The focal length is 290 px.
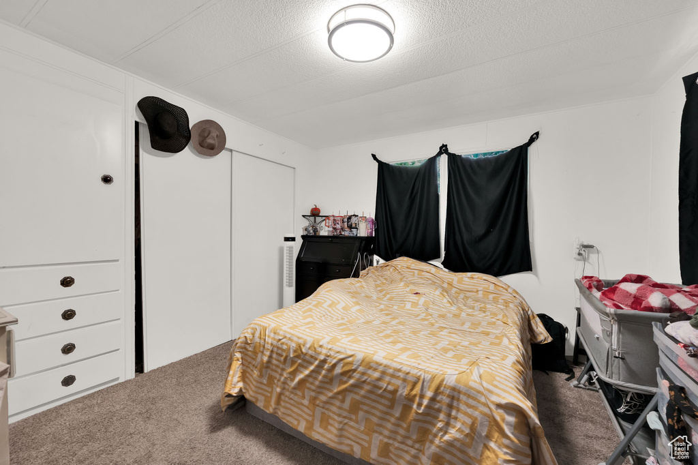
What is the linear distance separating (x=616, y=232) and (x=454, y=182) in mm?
1488

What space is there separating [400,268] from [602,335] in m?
1.85

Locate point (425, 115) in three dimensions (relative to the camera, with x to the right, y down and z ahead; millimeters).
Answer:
(785, -1197, 3020)

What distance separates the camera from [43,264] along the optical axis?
1931 millimetres

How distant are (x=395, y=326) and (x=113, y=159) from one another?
2.41 meters

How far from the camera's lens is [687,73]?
200cm

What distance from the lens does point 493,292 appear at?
2.67m

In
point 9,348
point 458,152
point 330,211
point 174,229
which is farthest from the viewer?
point 330,211

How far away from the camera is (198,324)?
2883 millimetres

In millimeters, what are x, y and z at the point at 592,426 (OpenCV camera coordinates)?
(1504, 1197, 1819)

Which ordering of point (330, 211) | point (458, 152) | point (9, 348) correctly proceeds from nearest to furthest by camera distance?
point (9, 348)
point (458, 152)
point (330, 211)

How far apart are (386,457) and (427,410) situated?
0.30m

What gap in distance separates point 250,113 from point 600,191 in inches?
136

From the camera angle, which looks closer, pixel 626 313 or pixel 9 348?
pixel 9 348

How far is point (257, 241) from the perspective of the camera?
11.4 feet

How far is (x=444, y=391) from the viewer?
1229mm

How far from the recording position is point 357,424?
1.39 m

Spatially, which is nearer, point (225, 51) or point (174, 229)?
point (225, 51)

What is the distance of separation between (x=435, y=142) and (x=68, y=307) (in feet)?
11.9

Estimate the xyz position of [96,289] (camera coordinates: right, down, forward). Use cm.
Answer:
(-186, 42, 217)

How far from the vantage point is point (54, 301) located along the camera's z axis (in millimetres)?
1976

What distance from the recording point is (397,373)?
52.7 inches

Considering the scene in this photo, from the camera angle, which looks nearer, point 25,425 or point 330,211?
point 25,425
